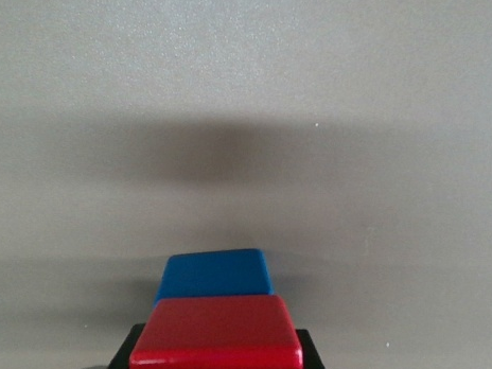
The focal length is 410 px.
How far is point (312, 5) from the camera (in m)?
0.184
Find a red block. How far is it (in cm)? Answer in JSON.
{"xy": [217, 361], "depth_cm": 11.9}
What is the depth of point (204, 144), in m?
0.197
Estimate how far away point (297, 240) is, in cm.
21.3
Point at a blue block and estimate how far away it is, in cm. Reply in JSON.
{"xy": [226, 271], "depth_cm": 18.8}
